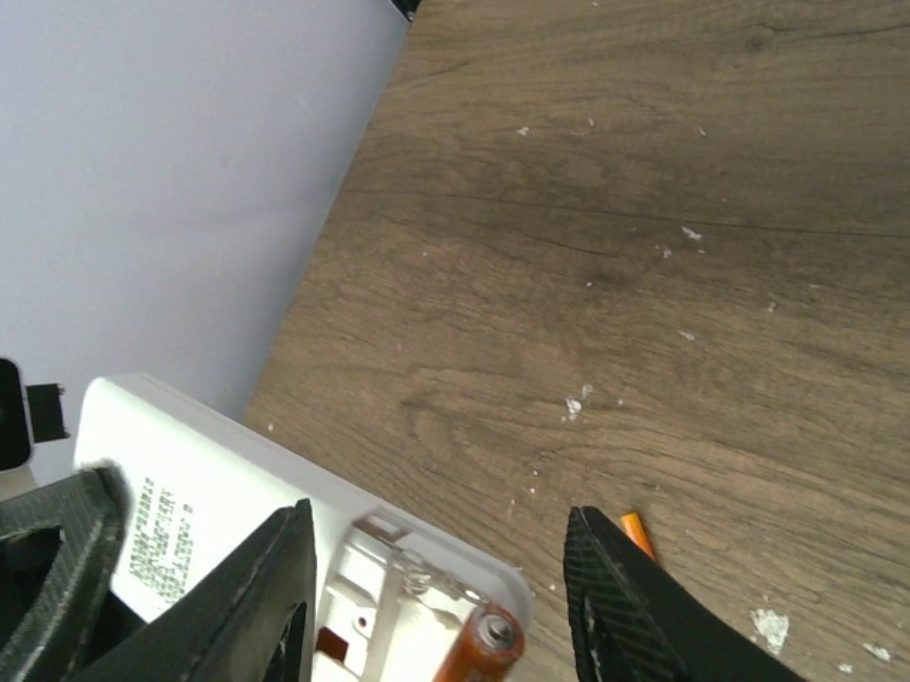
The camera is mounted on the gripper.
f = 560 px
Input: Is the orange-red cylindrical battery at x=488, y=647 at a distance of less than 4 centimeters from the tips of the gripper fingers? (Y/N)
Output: Y
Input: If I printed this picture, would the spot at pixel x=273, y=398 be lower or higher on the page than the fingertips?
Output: higher
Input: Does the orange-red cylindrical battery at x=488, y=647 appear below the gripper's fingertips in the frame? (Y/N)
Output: Y
